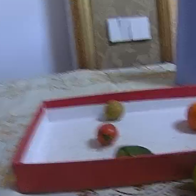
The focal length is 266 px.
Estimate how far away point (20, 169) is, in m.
0.235
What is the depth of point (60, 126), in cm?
38.6
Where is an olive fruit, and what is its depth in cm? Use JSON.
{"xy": [114, 110], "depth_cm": 37.1}
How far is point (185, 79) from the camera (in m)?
0.512
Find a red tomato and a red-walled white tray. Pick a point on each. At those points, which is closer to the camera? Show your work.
Red tomato: at (107, 134), depth ≈ 30.5 cm
Red-walled white tray: at (97, 172), depth ≈ 23.3 cm
Compare the depths: 23.3 < 30.5
Answer: red-walled white tray
